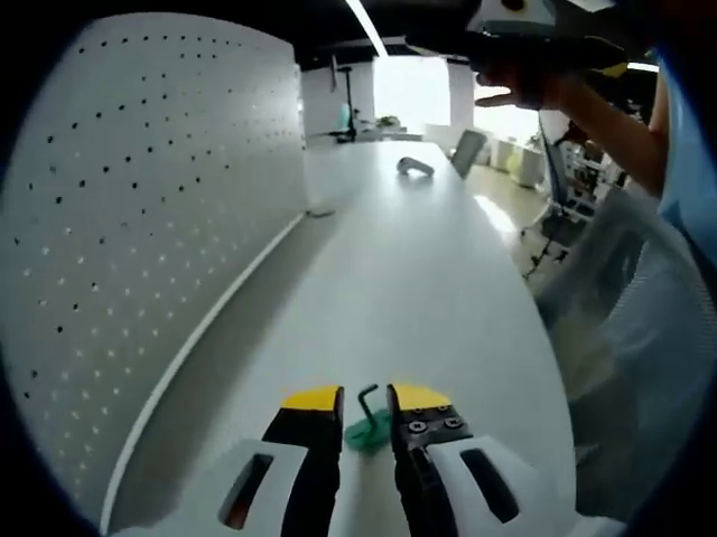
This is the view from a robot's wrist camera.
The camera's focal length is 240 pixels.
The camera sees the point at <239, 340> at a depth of 0.218 m.
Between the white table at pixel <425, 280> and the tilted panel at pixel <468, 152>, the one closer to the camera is the white table.
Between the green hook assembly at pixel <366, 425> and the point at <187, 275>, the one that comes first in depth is the green hook assembly at pixel <366, 425>.
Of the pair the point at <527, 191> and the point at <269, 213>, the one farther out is the point at <527, 191>.
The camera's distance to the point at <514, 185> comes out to 3.257 m.
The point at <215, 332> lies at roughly 0.225 m from the camera.
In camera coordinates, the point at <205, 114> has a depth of 0.177 m.
